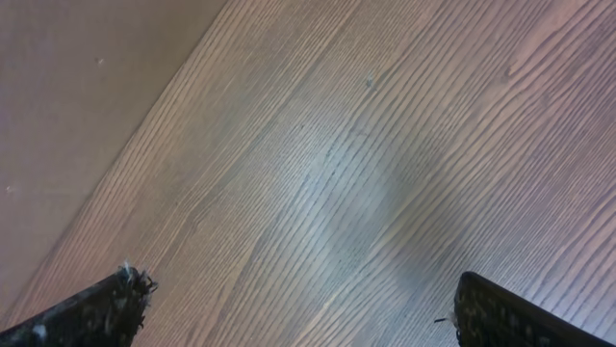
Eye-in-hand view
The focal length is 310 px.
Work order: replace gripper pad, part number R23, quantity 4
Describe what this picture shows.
Two dark, worn-looking gripper tips reach in from the bottom corners over a brown wood-grain surface with diagonal lines, with a plain grey-brown area at the upper left.

camera to pixel 493,185 distance pls
I need it in m. Tell me briefly.
Looking through the camera, pixel 493,185 is about 0.369 meters away.

What's the distance to the spot seen at 78,87 from the camera position, in m? Answer in a sentence.
The distance between the lens and the spot seen at 78,87 is 0.369 meters.

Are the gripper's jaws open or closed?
The jaws are open, with a wide gap between them.

Please verify whether the lens is less than 0.21 meters from pixel 31,62. True or false?
False.

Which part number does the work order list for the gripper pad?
R23

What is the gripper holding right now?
It isn't holding anything.

